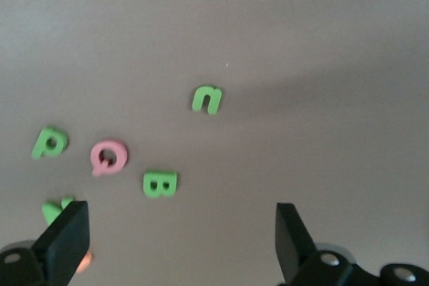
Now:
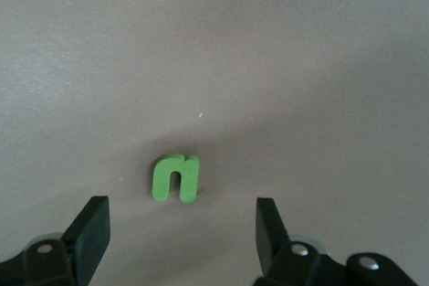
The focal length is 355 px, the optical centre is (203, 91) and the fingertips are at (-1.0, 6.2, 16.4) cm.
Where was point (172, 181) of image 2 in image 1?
[204, 100]
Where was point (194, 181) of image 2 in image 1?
[218, 102]
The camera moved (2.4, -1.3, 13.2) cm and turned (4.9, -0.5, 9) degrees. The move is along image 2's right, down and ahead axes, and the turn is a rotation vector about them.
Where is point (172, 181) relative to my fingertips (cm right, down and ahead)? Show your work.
In image 1: (204, 100)
Lens distortion: small
With the camera's turn undone = (204, 100) rotated by (-4.9, 0.5, -9) degrees = (211, 130)
Disparity in y = 130 - 181 = -51 px
Pixels from centre = 130 - 91 = 39 px
Depth = (focal length · move down - pixels from centre · move ahead) / disparity = (355 · (-1.3) - 39 · 13.2) / (-51) = (-461.5 - 514.8) / (-51) = -976.3 / (-51) = 19.1 cm
Right of the camera = (x - centre x) · depth / focal length = (172 - 203) · 19.1 / 355 = -1.7 cm
Down from the camera = (y - centre y) · depth / focal length = (181 - 91) · 19.1 / 355 = 4.8 cm
Offset = (right, down, depth) - fingertips = (-1.7, 4.8, 19.1) - (-1.0, 6.2, 16.4) = (-0.7, -1.4, 2.7) cm
If I closed now, would that point be between the fingertips? no
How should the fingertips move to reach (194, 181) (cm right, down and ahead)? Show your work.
In image 1: (218, 102)
Lens distortion: small
With the camera's turn undone = (218, 102) rotated by (-4.9, 0.5, -9) degrees = (225, 130)
Disparity in y = 130 - 181 = -51 px
Pixels from centre = 130 - 91 = 39 px
Depth = (focal length · move down - pixels from centre · move ahead) / disparity = (355 · (-1.3) - 39 · 13.2) / (-51) = (-461.5 - 514.8) / (-51) = -976.3 / (-51) = 19.1 cm
Right of the camera = (x - centre x) · depth / focal length = (194 - 203) · 19.1 / 355 = -0.5 cm
Down from the camera = (y - centre y) · depth / focal length = (181 - 91) · 19.1 / 355 = 4.8 cm
Offset = (right, down, depth) - fingertips = (-0.5, 4.8, 19.1) - (-1.0, 6.2, 16.4) = (0.5, -1.4, 2.7) cm
If I closed now, would that point be between the fingertips? no
